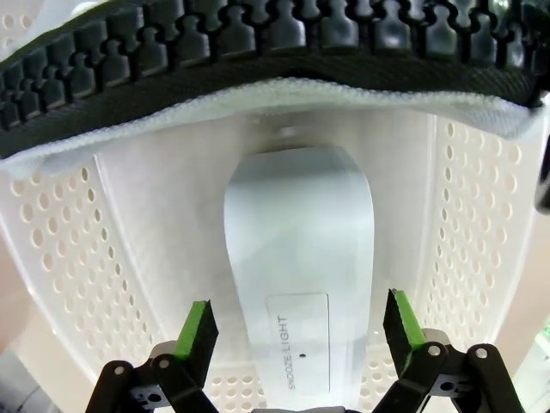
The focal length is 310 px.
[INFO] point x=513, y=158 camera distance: 99 mm
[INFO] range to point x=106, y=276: 154 mm
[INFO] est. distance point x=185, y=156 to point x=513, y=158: 156 mm
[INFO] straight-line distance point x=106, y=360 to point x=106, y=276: 48 mm
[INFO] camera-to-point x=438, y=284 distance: 171 mm
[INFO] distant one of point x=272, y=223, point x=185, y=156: point x=185, y=156
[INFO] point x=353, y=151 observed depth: 158 mm
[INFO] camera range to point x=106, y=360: 140 mm
